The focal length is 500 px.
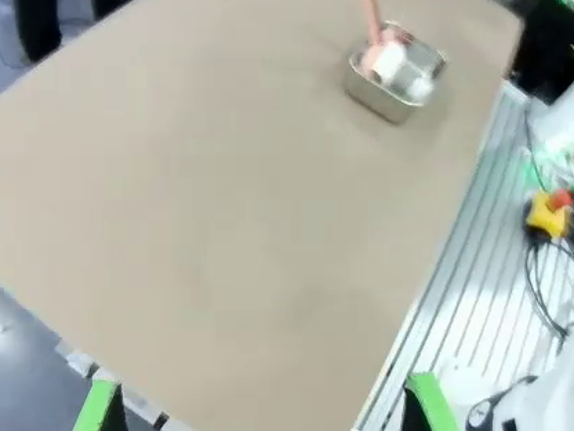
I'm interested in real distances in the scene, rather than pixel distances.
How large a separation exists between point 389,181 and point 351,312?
0.210 metres

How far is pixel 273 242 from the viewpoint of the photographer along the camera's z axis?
58.5 cm

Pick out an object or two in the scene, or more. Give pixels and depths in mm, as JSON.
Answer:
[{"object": "pan", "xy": [396, 66], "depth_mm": 786}]

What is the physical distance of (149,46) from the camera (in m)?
0.693

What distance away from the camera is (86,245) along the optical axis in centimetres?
51.6

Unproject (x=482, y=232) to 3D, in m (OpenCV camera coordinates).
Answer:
(0.367, 0.028, 0.895)

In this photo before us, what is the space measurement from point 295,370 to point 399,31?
595mm

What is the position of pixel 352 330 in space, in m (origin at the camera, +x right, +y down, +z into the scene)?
(0.075, 0.129, 0.554)

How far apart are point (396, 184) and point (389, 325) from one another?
8.25 inches

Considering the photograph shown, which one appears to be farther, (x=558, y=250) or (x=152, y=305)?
(x=558, y=250)

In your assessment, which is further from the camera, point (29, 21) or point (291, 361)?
point (29, 21)

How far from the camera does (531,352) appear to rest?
78.8 cm

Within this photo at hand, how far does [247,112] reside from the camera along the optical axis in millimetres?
677

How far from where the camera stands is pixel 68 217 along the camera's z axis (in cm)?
52.6

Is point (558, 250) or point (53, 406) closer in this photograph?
point (558, 250)

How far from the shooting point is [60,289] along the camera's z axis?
1.590 ft

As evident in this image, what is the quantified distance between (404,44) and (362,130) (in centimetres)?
21.8

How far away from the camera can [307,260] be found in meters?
0.584
